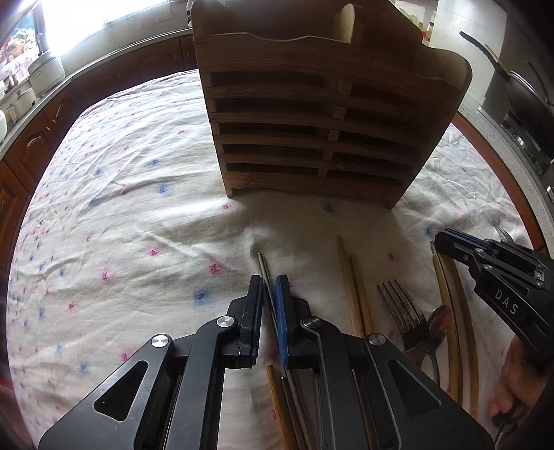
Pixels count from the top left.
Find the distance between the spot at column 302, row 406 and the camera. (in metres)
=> 0.087
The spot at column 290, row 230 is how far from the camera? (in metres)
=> 0.145
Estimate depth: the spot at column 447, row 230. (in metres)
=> 0.135
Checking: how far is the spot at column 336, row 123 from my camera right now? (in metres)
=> 0.101
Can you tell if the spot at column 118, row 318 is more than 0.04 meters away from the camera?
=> Yep
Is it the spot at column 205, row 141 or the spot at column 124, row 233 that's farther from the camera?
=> spot at column 205, row 141
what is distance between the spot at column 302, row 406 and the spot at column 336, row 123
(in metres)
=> 0.158
